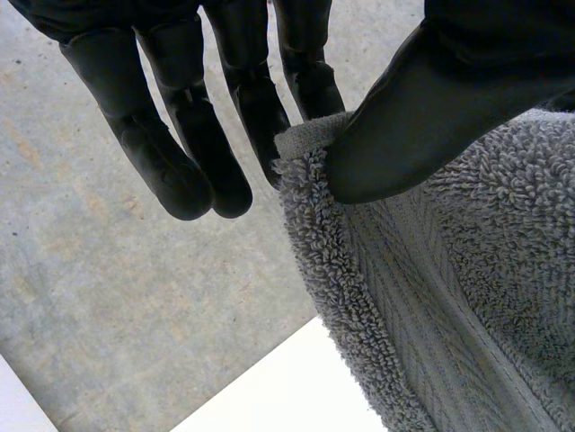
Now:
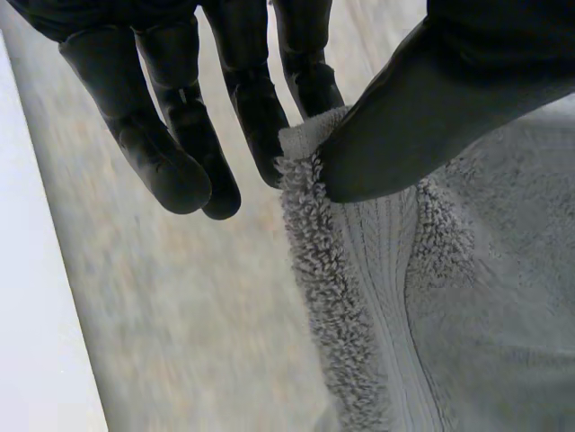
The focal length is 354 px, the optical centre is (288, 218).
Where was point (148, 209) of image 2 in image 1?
[23, 224]
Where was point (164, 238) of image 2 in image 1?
[46, 243]
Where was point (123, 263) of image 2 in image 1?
[13, 274]
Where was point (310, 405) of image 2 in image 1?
[203, 334]
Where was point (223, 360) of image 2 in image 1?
[125, 324]
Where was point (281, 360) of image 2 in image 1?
[172, 309]
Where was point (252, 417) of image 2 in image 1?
[161, 357]
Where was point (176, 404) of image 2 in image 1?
[96, 370]
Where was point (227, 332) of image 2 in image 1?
[123, 302]
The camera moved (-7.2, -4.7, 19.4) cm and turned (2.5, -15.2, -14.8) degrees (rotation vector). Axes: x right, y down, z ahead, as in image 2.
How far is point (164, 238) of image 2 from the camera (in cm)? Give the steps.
Match in image 1: (46, 243)
Lens distortion: small
Corrected for the turn = (46, 243) rotated by (-2.5, 15.2, 14.8) degrees = (164, 211)
Parallax in y = 211 − 238 = -27 px
Pixels from centre = 211 − 218 = -7 px
Depth = (focal length × move down − pixels from centre × move ahead) / parallax = (354 × (-4.7) − (-7) × 19.4) / (-27) = (-1663.8 − (-135.8)) / (-27) = -1528 / (-27) = 56.6 cm
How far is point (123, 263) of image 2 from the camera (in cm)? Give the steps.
Match in image 1: (13, 274)
Lens distortion: small
Corrected for the turn = (13, 274) rotated by (-2.5, 15.2, 14.8) degrees = (133, 229)
Parallax in y = 229 − 263 = -34 px
Pixels from centre = 229 − 218 = 11 px
Depth = (focal length × move down − pixels from centre × move ahead) / parallax = (354 × (-4.7) − 11 × 19.4) / (-34) = (-1663.8 − 213.4) / (-34) = -1877.2 / (-34) = 55.2 cm
